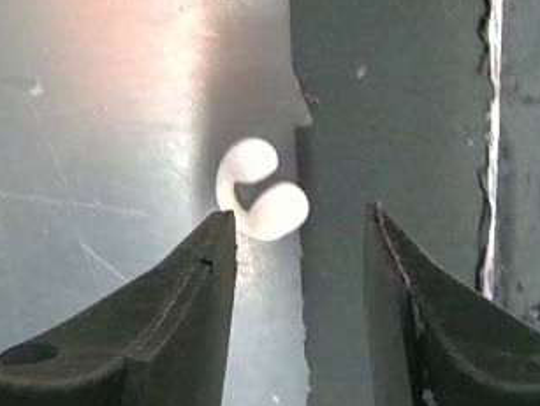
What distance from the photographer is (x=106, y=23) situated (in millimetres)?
184

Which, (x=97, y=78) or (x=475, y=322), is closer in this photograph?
(x=475, y=322)

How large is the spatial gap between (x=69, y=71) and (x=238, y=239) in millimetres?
67

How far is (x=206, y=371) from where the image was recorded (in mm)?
106

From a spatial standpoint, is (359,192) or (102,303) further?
(359,192)

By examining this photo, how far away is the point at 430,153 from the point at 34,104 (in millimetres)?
111

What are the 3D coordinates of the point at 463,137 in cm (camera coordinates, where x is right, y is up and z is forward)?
(5.4, 1.8, 19.1)

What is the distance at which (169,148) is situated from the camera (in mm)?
195

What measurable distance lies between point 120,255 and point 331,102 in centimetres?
7.6

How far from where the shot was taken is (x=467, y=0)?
17.9 cm

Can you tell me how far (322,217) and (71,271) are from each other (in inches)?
2.97

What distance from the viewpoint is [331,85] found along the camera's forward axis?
7.38 inches

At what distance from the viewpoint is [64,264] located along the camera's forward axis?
20.7 centimetres

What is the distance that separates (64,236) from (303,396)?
0.285 feet

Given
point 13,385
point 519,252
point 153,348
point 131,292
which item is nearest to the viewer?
point 13,385

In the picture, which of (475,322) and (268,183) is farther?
(268,183)

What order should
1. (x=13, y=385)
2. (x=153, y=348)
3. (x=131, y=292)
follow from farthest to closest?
(x=131, y=292), (x=153, y=348), (x=13, y=385)

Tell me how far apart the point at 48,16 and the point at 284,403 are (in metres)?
0.133

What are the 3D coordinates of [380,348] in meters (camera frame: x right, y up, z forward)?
(0.018, -0.023, 0.110)

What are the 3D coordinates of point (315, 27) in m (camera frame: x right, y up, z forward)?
(0.012, 0.047, 0.183)

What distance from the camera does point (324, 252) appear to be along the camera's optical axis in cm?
20.3

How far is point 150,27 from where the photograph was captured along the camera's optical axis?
18.4 cm

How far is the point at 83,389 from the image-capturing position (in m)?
0.051
